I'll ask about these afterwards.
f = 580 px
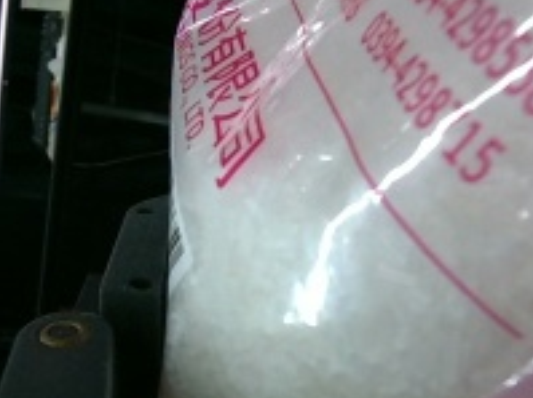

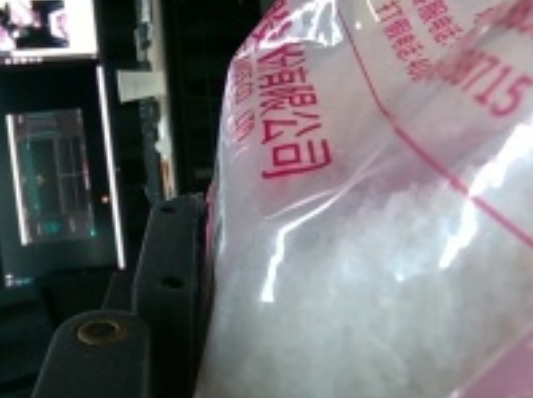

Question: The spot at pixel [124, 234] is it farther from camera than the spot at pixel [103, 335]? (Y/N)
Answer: Y

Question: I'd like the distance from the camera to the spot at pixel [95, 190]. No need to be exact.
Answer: 1724 mm

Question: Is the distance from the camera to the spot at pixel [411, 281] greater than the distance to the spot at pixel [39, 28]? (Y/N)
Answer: N

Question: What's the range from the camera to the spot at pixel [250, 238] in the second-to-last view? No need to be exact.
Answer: 78 mm

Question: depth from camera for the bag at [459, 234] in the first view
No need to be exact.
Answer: 59 mm

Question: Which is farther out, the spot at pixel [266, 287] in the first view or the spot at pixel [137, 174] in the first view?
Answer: The spot at pixel [137, 174] in the first view

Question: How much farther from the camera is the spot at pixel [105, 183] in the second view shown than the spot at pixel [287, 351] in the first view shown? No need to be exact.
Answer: 1657 mm

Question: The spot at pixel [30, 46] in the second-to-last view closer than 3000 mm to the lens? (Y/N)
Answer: Y

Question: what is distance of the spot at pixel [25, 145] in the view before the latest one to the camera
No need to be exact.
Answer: 1628 mm

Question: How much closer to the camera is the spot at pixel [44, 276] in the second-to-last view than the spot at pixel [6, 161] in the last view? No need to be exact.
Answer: 550 mm

